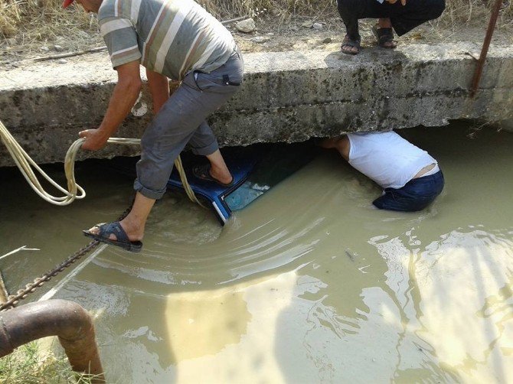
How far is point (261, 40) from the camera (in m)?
4.15
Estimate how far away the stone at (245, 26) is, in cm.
427.3
